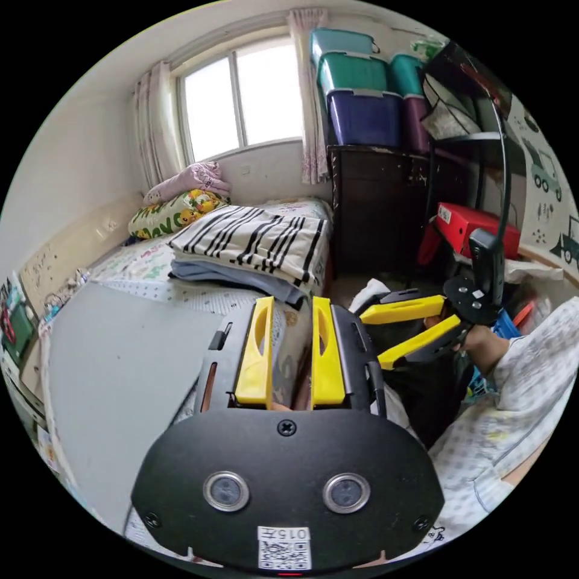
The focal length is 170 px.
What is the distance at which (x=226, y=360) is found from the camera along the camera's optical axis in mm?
75

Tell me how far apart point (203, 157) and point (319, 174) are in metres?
1.750

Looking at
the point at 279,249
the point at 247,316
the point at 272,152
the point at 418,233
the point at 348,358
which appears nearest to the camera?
the point at 348,358

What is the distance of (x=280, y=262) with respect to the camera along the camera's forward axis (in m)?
0.398

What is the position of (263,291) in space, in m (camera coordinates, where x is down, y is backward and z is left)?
(-0.008, -0.388, 0.064)

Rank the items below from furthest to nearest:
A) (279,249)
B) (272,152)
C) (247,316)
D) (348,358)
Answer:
(272,152) > (279,249) > (247,316) > (348,358)

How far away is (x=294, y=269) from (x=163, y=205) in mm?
1828

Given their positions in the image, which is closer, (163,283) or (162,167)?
(163,283)

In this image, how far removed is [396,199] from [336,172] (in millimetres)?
436

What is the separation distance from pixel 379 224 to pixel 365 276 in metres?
0.434

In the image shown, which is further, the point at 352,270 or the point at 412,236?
the point at 352,270

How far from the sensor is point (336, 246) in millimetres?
1203

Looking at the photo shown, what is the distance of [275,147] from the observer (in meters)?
1.379

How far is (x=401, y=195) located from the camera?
862mm

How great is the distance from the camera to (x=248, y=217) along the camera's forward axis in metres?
0.571

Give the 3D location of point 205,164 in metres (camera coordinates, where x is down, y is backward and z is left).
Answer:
(-1.351, -1.310, 0.889)

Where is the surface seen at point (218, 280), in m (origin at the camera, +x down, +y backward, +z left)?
(-0.039, -0.430, 0.195)

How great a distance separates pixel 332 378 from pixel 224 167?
90.07 inches

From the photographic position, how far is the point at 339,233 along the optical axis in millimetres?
1137

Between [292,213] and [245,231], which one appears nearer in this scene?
[245,231]

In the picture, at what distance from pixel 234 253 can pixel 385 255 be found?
1139mm

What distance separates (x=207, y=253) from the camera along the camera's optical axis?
0.421 metres

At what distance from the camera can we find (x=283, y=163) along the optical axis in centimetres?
146.5
